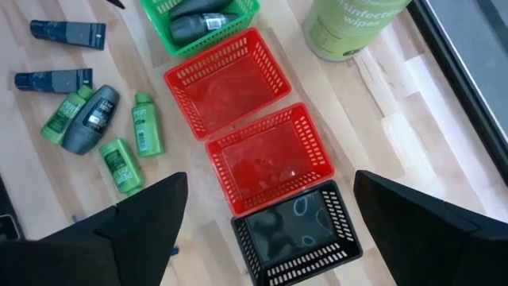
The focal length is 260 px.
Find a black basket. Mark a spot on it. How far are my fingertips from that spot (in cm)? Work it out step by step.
Where the fingertips would meet: pixel (277, 186), depth ≈ 10.9 cm
Black basket: pixel (298, 230), depth ≈ 40.0 cm
Ahead = object depth - fingertip depth = 40.0 - 10.9 = 29.1 cm
Right of the fingertips ≈ 6.0 cm
Down from the fingertips ≈ 11.8 cm
Distance = √(ahead² + right² + down²) = √(29.1² + 6.0² + 11.8²) = 32.0 cm
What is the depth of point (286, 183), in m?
0.404
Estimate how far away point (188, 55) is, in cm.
39.7
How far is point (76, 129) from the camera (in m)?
0.368
